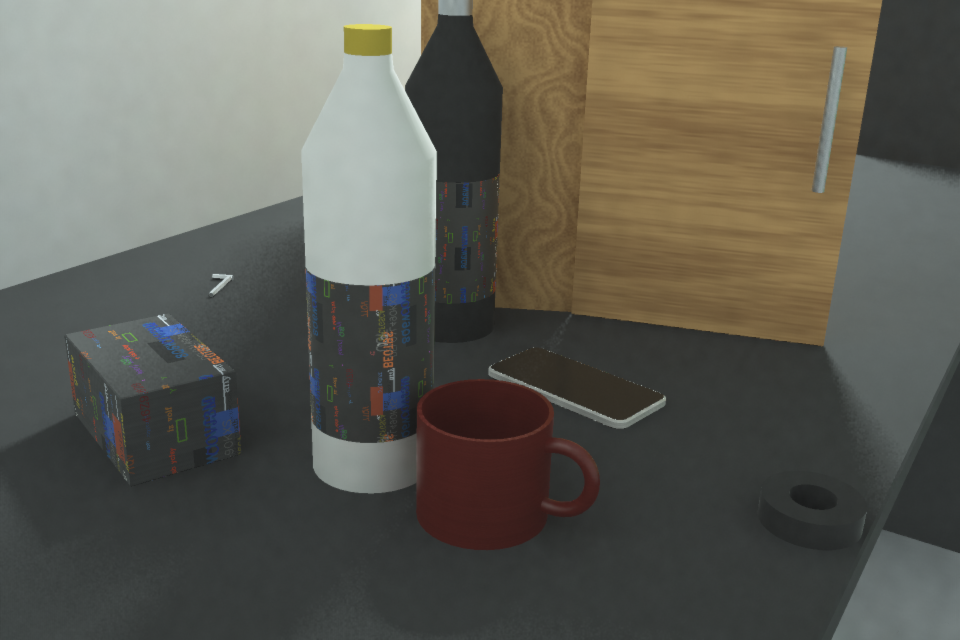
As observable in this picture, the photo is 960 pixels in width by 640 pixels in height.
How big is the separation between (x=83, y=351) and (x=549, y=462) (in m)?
0.357

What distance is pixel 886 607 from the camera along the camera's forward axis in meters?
1.751

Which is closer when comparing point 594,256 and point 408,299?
point 408,299

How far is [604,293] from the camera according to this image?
101.5 centimetres

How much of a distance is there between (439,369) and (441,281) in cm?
8.6

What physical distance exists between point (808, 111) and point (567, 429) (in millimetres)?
363

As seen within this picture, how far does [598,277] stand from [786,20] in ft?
0.962

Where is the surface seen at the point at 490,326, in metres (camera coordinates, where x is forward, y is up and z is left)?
(0.983, -0.006, -0.010)

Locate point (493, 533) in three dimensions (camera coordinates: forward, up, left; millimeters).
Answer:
(648, -136, -9)

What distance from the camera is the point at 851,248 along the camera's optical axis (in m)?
1.273

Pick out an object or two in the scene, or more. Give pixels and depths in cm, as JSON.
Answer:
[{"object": "bottle", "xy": [369, 271], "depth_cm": 65.0}]

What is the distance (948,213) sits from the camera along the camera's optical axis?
1440 mm

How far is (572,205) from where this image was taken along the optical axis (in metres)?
1.002

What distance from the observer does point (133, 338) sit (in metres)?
0.777

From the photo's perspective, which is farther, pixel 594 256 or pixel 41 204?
pixel 41 204

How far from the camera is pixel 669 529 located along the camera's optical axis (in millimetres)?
680

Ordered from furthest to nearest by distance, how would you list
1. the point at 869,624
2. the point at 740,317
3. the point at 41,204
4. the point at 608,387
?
the point at 869,624
the point at 41,204
the point at 740,317
the point at 608,387

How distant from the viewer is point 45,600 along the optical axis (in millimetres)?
593
